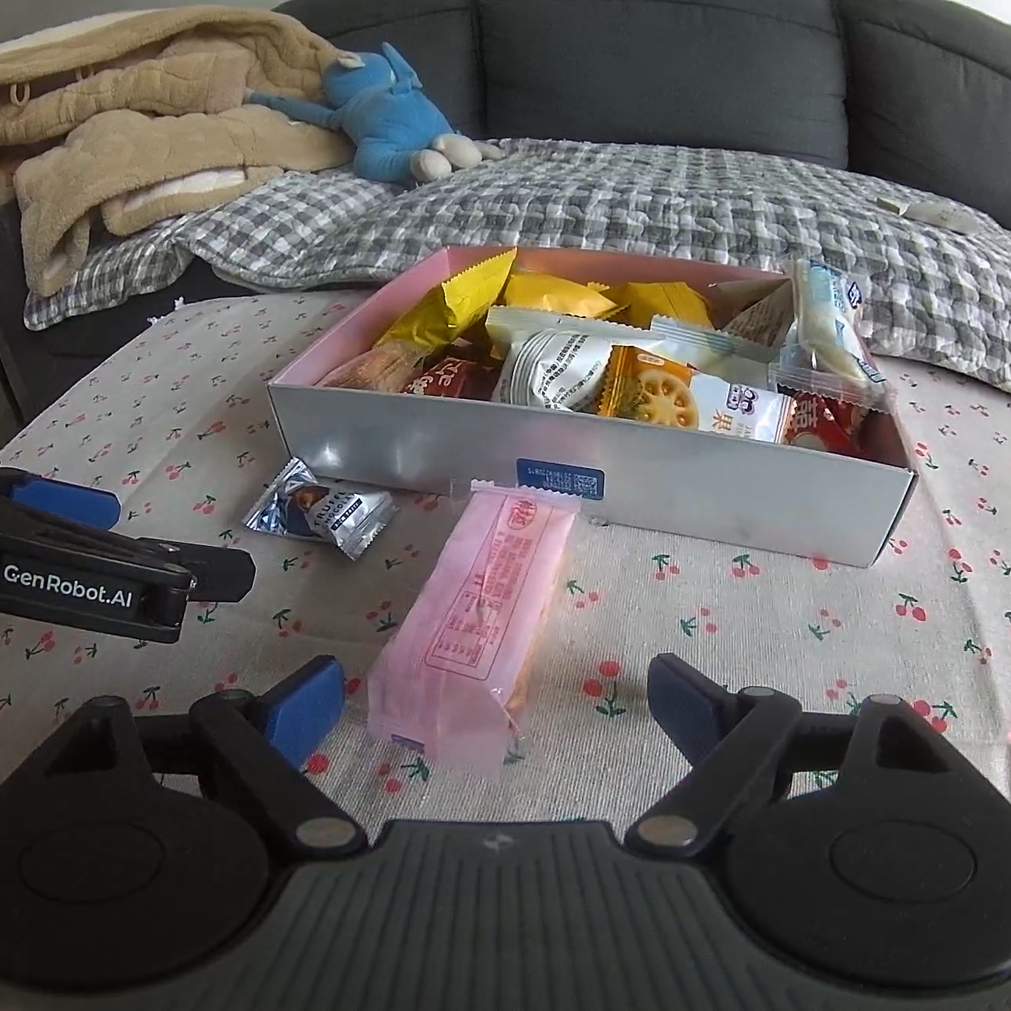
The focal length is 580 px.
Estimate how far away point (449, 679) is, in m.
0.136
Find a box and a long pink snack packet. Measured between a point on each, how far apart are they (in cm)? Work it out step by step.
Box: pixel (792, 500), depth ≈ 17.6 cm
Long pink snack packet: pixel (446, 686), depth ≈ 13.6 cm
Gap across the image ≈ 12.1 cm
Depth gap = 17.6 - 13.6 = 4.0 cm
Straight-line distance = √(gap across the image² + depth gap²) = √(12.1² + 4.0²) = 12.7 cm
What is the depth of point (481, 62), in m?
0.689
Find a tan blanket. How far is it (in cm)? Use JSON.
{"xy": [113, 113], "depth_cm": 52.9}
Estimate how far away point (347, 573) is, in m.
0.206
